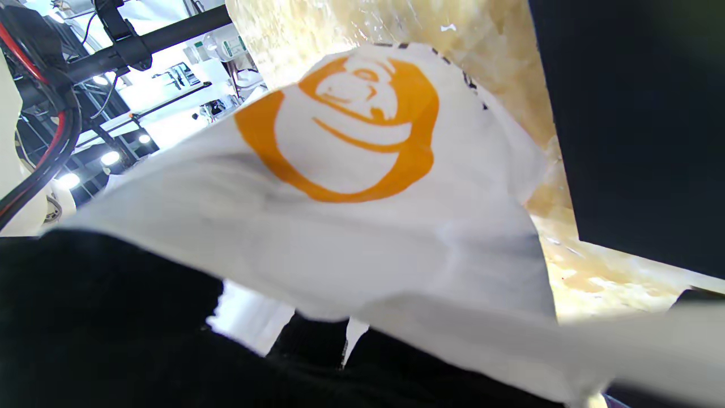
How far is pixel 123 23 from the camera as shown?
553 millimetres

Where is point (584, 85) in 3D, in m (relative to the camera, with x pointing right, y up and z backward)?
(0.090, 0.049, -0.123)

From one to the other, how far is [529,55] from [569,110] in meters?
0.046

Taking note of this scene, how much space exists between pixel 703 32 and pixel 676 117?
2.7 centimetres

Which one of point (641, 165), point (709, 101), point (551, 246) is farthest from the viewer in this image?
point (551, 246)

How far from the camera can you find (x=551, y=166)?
7.26 inches

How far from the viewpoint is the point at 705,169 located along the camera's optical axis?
0.338 ft

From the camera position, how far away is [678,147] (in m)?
0.107

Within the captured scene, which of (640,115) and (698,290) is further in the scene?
(698,290)

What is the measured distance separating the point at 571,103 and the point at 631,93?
0.022m

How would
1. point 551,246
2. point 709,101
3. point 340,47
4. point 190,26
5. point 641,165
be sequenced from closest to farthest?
point 709,101 → point 641,165 → point 551,246 → point 340,47 → point 190,26

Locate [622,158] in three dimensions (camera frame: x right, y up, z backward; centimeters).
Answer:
(10.7, 2.0, -12.5)

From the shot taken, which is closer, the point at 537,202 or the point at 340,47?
the point at 537,202

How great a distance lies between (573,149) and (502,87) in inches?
2.55

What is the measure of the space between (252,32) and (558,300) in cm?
60.4

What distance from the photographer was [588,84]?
0.121 metres

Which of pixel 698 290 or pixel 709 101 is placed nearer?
pixel 709 101

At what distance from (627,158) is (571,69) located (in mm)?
42

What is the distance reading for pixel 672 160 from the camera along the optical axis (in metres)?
0.110

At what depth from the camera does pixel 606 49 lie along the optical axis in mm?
110

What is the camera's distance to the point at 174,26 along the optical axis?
594 millimetres

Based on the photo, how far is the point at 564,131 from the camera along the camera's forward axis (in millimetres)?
140

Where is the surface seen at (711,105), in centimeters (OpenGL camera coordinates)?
(10.9, 3.2, -9.3)
